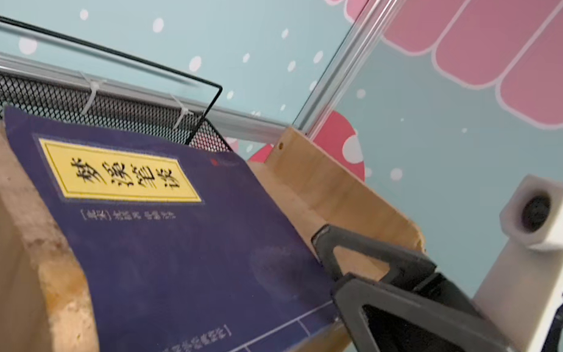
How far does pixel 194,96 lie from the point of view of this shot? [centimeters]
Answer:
56.9 centimeters
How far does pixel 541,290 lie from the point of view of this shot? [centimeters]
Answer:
23.0 centimeters
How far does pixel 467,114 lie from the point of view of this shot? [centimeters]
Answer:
72.8 centimeters
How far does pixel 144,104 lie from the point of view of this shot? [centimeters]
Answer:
46.0 centimeters
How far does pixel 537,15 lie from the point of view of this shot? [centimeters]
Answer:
69.7 centimeters
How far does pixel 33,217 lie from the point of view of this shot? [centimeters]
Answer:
10.9 centimeters
